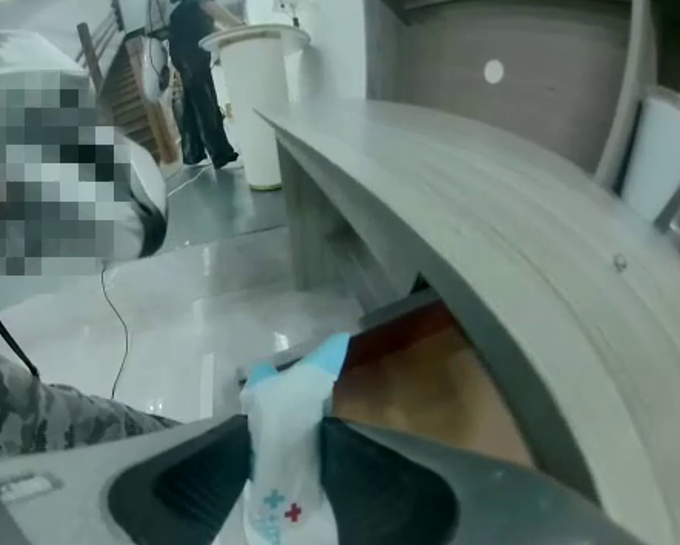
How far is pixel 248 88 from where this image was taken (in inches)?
32.98

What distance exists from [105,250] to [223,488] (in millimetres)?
113

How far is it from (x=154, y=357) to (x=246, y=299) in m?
0.475

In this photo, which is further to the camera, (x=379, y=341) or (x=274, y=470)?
(x=379, y=341)

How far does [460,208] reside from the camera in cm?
9.7

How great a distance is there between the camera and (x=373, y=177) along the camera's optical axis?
4.60 inches

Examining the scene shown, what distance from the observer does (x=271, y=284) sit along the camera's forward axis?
0.989 metres

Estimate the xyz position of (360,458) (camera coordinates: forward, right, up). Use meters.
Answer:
(0.066, 0.010, -0.063)

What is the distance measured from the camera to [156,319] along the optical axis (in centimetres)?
82.4

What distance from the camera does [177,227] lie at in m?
0.850

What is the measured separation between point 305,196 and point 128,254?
27.47 inches

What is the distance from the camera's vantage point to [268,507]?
0.220 feet

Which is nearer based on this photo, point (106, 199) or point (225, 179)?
point (106, 199)

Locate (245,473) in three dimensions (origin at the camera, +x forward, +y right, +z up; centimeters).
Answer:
(7.3, -3.7, -8.7)

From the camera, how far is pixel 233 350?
2.578 ft

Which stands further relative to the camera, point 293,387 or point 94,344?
point 94,344

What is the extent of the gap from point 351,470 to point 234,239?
33.80 inches

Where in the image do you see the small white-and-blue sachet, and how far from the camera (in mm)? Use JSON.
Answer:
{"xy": [283, 513], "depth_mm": 68}
